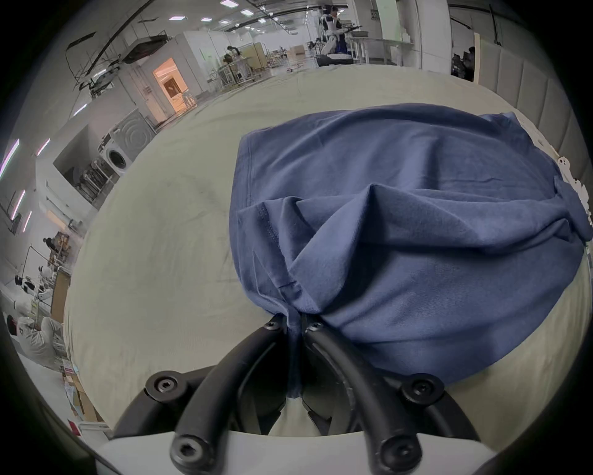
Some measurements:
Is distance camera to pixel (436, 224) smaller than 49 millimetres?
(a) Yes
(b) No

b

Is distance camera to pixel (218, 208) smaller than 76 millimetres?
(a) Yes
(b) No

b

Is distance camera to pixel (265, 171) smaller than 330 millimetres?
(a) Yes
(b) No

a

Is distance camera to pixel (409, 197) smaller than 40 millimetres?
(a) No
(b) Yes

a

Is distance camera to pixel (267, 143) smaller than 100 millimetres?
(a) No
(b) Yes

a

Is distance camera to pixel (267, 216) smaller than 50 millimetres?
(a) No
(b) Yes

a

